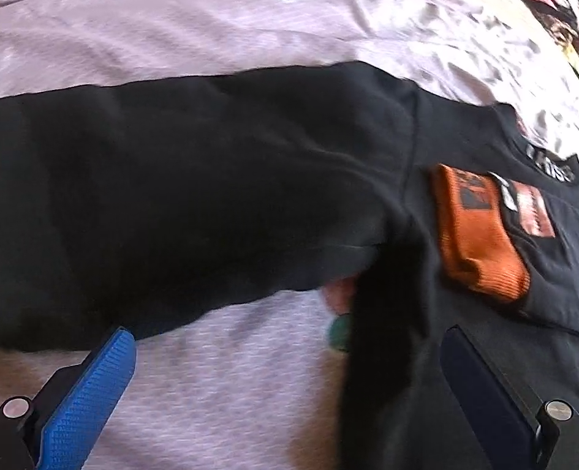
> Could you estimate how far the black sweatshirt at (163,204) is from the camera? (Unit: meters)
The depth is 0.152 meters.
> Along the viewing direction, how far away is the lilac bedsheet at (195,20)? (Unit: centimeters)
Maybe 22.2 centimeters.
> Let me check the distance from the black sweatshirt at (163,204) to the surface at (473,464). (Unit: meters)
I get 0.185 meters.
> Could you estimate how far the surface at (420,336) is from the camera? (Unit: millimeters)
Its depth is about 154 millimeters.
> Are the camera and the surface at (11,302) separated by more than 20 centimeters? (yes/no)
No.
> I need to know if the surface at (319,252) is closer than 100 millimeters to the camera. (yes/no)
No.
